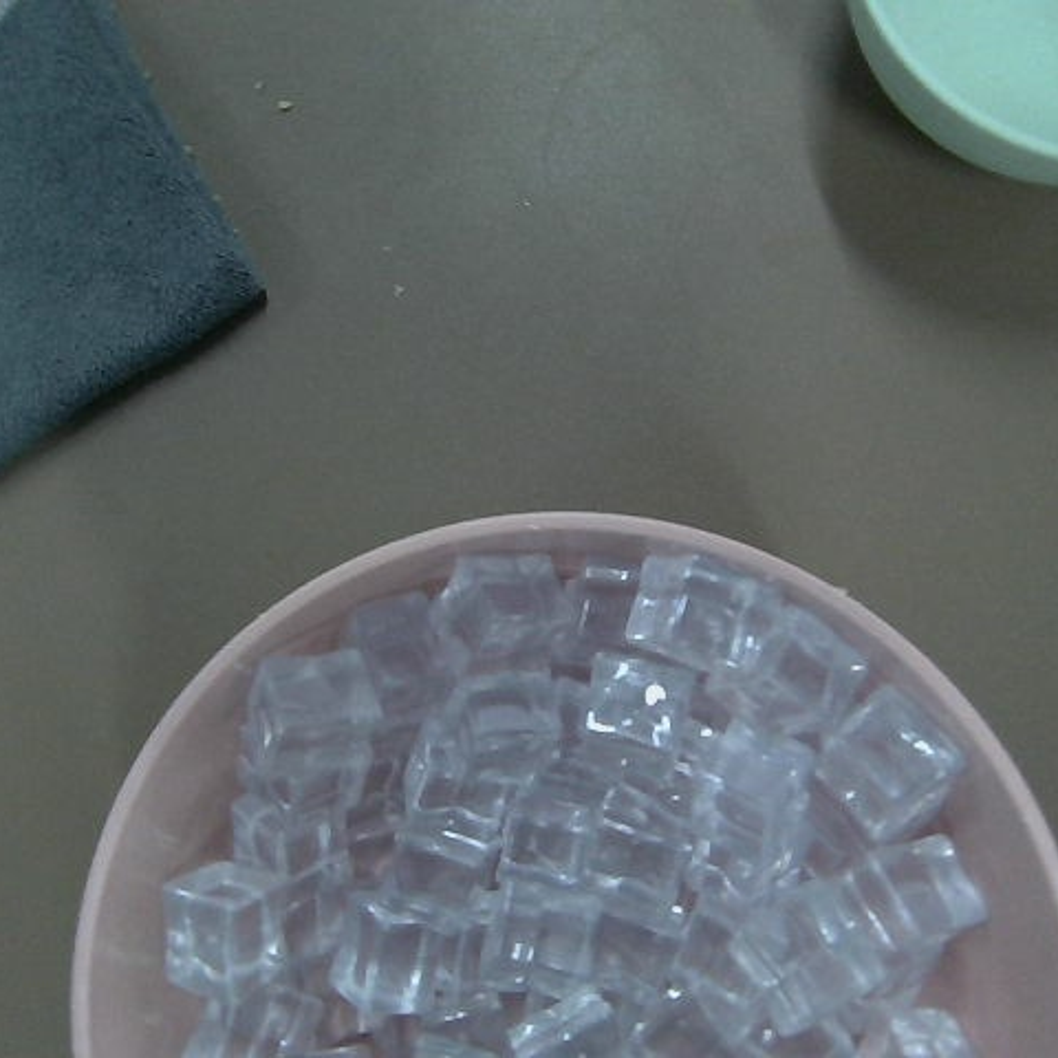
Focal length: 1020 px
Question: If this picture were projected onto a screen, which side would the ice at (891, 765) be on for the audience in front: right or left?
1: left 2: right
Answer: 2

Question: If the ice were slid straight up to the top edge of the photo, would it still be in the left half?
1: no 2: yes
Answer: 1

